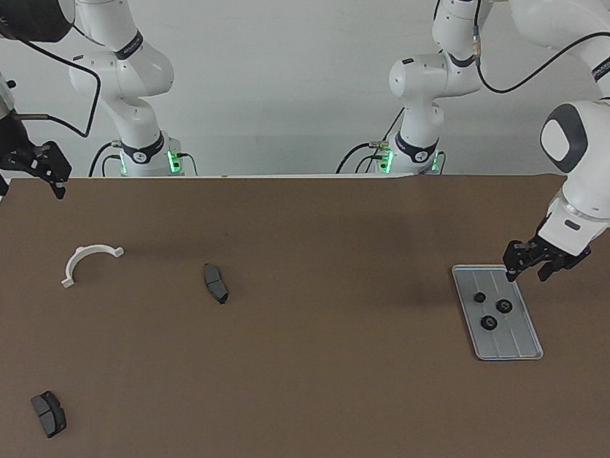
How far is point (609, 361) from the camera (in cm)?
94.6
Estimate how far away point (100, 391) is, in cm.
88.5
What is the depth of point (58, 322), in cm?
97.2
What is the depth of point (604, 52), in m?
0.718
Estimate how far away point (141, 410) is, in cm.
86.4
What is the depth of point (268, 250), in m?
1.101
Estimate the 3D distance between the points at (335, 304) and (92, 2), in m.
0.832
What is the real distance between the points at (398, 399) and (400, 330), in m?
0.155
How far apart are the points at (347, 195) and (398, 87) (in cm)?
29.8
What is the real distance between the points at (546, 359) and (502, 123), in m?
1.303
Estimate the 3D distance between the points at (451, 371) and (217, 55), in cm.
132.0
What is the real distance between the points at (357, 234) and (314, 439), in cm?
51.6
